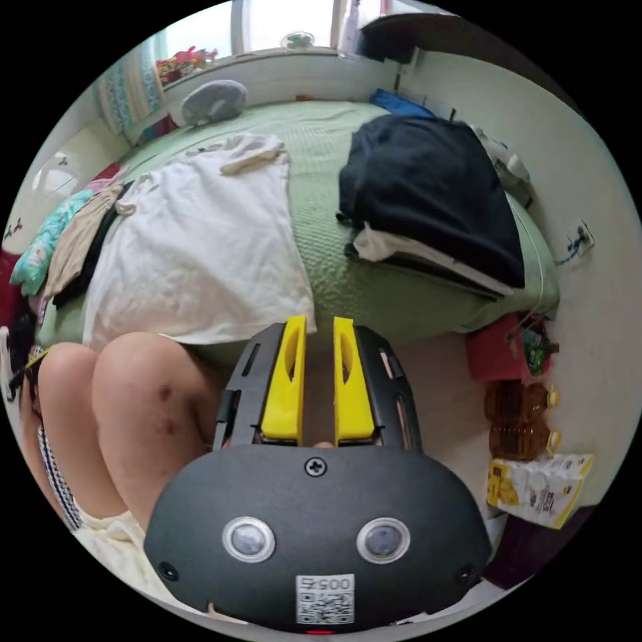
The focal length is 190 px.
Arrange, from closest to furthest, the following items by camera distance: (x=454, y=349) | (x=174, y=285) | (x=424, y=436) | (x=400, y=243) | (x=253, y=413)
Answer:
1. (x=253, y=413)
2. (x=400, y=243)
3. (x=174, y=285)
4. (x=424, y=436)
5. (x=454, y=349)

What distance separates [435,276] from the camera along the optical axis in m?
0.204

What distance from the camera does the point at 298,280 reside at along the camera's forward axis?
7.86 inches

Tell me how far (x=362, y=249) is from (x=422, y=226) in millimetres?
67

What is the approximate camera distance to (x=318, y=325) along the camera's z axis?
0.223 m

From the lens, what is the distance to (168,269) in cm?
20.0

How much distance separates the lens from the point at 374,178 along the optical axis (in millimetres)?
148

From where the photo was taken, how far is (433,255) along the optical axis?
0.182m

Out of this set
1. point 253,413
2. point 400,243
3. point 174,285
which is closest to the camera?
point 253,413

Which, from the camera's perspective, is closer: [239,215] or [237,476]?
[237,476]

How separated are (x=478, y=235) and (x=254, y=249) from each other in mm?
270

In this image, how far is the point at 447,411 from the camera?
59.0cm

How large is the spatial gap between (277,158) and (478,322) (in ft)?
1.490

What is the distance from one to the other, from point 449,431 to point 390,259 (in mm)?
755

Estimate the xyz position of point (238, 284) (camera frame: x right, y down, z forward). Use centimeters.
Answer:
(-9.6, -4.4, 19.7)

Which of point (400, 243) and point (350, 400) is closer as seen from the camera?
point (350, 400)

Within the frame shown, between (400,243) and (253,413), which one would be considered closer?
(253,413)

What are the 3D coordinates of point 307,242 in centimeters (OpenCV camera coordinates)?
(-1.8, -9.5, 20.8)

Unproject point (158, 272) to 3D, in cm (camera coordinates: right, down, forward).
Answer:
(-23.5, -7.2, 19.9)

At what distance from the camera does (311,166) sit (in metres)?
0.261

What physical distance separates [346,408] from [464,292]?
0.262m

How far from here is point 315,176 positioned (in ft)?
0.820

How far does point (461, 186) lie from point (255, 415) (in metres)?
0.308
